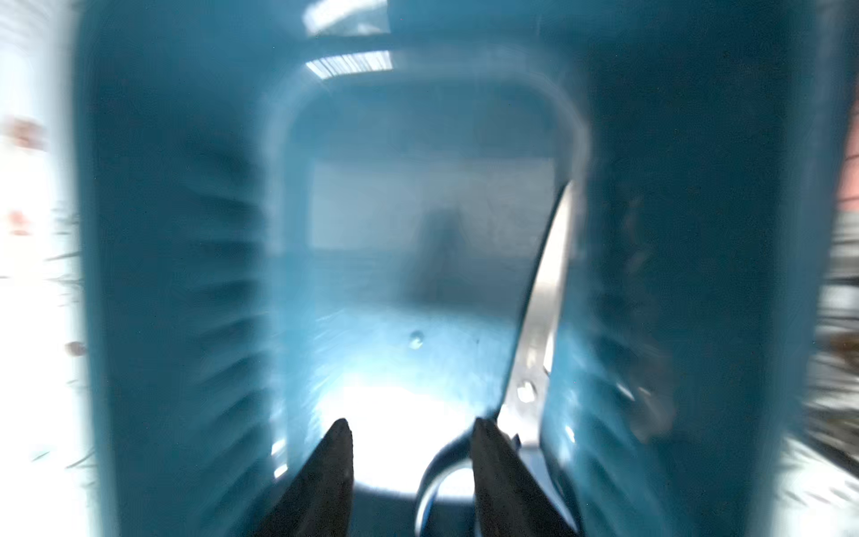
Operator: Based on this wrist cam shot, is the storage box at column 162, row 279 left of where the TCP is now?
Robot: yes
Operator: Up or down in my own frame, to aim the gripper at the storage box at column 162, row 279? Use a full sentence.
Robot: To aim directly at the storage box at column 162, row 279, the end effector must shift, in its own frame, up.
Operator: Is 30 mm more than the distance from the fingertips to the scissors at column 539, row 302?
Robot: no
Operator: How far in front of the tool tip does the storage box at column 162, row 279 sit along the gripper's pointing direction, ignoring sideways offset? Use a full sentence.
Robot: The forward offset of the storage box at column 162, row 279 from the gripper's fingertips along the gripper's axis is 16 mm.
